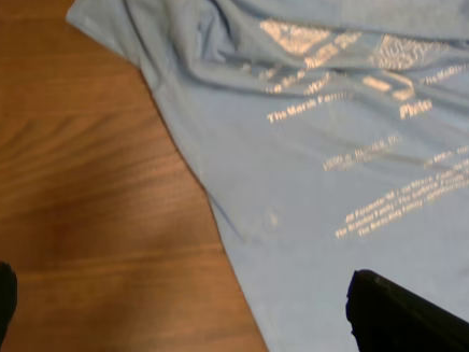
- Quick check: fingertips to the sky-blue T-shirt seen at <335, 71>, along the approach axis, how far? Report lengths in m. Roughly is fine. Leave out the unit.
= 0.27
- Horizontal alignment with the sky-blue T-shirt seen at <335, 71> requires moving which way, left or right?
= right
